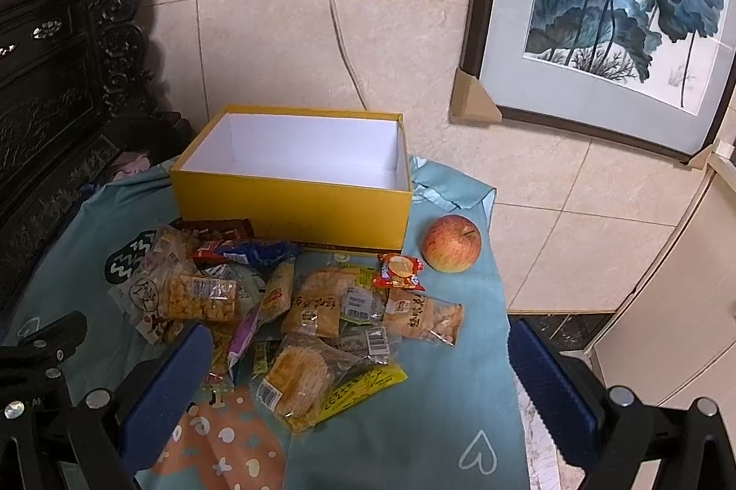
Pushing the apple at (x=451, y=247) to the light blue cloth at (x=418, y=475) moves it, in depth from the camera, closer
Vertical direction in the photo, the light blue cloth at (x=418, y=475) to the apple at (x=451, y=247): up.
